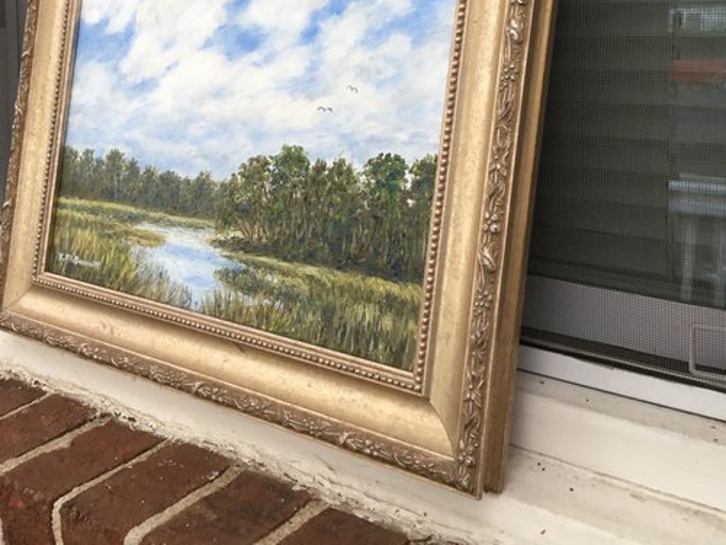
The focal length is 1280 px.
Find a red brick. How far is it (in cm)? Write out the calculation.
Pixel: (233, 513)
Opposite edges: (143, 541), (305, 493)
Apparent size = √((305 - 143)² + (541 - 493)²) = 169 px
True size ≈ 10.1 cm
Distance = focal length · true size / apparent size = 1280 · 10.1 / 169 = 76.5 cm
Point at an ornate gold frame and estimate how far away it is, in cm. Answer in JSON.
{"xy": [474, 121], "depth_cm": 70.5}
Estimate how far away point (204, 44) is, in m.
0.81
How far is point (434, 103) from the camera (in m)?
0.72
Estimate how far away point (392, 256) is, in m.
0.73
